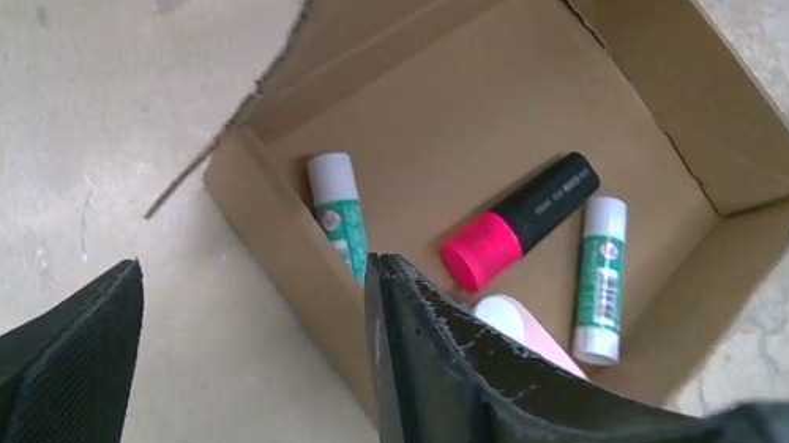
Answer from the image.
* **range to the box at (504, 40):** 40 centimetres.
